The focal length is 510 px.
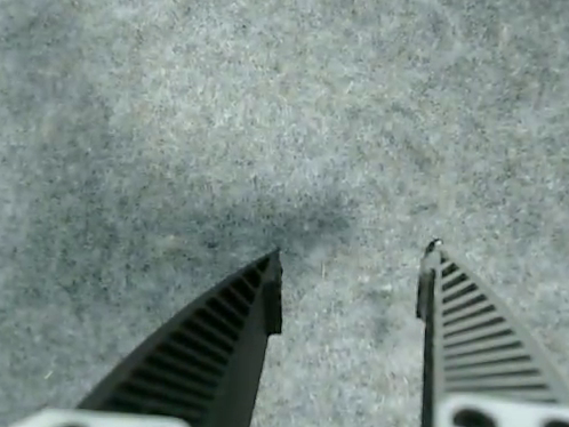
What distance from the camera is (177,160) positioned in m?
0.172

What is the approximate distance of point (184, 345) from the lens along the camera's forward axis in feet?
0.325

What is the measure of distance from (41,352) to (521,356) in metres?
0.159

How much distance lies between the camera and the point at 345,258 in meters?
0.159

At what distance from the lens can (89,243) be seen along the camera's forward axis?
18.0cm

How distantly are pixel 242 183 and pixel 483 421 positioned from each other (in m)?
0.109

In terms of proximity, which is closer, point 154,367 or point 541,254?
point 154,367

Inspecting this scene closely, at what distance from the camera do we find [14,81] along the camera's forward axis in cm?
18.7

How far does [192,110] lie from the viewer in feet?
0.561

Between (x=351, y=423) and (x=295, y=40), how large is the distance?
120 millimetres

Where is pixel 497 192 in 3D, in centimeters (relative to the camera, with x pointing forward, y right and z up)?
(14.8, 6.2, 0.6)

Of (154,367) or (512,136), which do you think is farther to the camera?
(512,136)

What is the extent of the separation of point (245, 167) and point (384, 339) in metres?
0.069

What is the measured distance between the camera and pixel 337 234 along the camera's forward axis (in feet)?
0.522

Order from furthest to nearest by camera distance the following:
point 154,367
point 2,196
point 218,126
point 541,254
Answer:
point 2,196
point 218,126
point 541,254
point 154,367

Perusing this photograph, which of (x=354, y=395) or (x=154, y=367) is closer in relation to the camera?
(x=154, y=367)

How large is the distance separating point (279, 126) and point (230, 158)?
19 mm

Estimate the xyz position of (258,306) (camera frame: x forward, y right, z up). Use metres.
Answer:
(0.118, -0.006, -0.021)

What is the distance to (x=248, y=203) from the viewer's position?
0.545 feet

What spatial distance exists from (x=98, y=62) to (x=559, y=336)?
16.9 centimetres

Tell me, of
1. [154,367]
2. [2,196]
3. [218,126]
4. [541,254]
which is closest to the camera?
[154,367]

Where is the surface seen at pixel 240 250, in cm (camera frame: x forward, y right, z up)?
(16.7, -1.4, -1.2)

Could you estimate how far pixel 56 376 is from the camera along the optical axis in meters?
0.183
